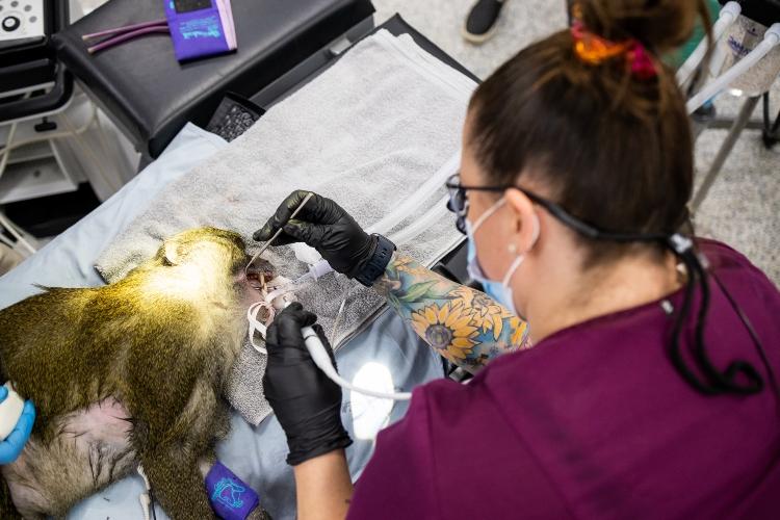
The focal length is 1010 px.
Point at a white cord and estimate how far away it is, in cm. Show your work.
Location: (332, 371)
Opposite edges: (301, 331), (408, 399)
Size in pixels = √((408 - 301)² + (399 - 331)²) = 127 px
Physical size ≈ 14.1 cm
Distance = focal length × physical size / size in pixels = 1010 × 14.1 / 127 = 112.1 cm
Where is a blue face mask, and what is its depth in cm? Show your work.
Location: (477, 270)
Opposite edges: (482, 214), (513, 313)
Size in pixels = √((513 - 482)² + (313 - 214)²) = 104 px
Physical size ≈ 10.5 cm
Distance = focal length × physical size / size in pixels = 1010 × 10.5 / 104 = 102.0 cm
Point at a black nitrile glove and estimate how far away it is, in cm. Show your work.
Location: (303, 388)
Opposite edges: (284, 311), (317, 455)
Size in pixels = √((317 - 284)² + (455 - 311)²) = 148 px
Physical size ≈ 16.3 cm
Distance = focal length × physical size / size in pixels = 1010 × 16.3 / 148 = 111.2 cm
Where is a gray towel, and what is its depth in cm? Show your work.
Location: (331, 159)
Opposite edges: (109, 281), (456, 72)
Size in pixels = √((456 - 109)² + (281 - 72)²) = 405 px
Physical size ≈ 57.1 cm
Distance = focal length × physical size / size in pixels = 1010 × 57.1 / 405 = 142.4 cm
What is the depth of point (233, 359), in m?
1.272
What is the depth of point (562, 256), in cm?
90.3
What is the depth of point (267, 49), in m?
1.523
